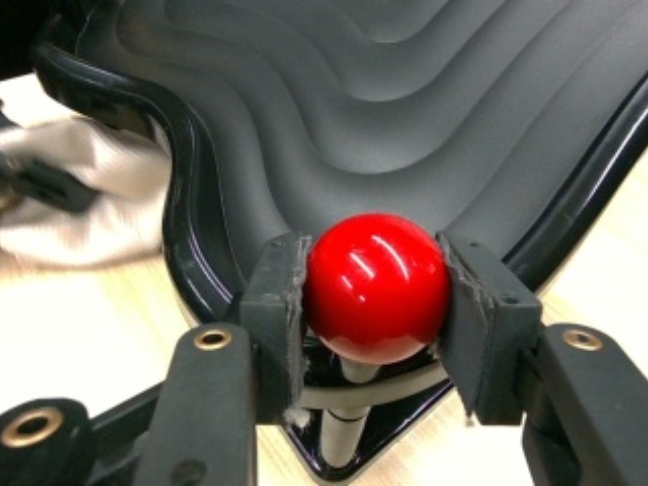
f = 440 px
what is distance between the red ball at (375, 286) and the point at (616, 284)
Round it.
Answer:
25 cm
The point at (616, 284) and the red ball at (375, 286): which one is nearer to the camera?
Answer:
The red ball at (375, 286)
Along the viewing direction, how far away is the point at (391, 310)? Round it.
Answer:
9 cm
Looking at this photo, is the point at (280, 349) or the point at (55, 154) farther from where the picture was taken?
Answer:
The point at (55, 154)
Note to self: check how much farther the point at (110, 140) is from the camera than the point at (499, 284). Round it.
Answer:
16 cm
Camera-to-point at (221, 359) range? Round it.
Answer:
7 cm
If you measured straight from the point at (110, 140) to the point at (499, 284) with a ruler, what would you get? Round it.
Answer:
22 cm
